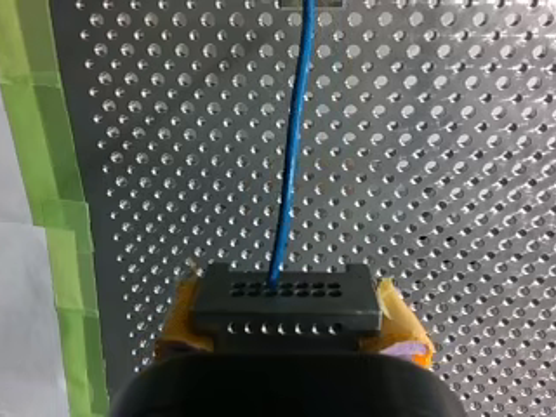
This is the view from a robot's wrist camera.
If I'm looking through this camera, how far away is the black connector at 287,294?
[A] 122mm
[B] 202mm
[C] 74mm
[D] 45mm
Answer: [A] 122mm
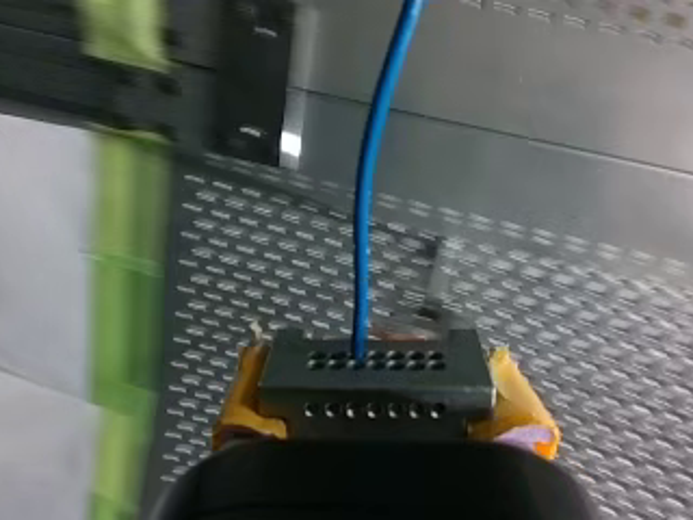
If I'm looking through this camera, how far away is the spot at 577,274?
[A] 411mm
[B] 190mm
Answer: [A] 411mm
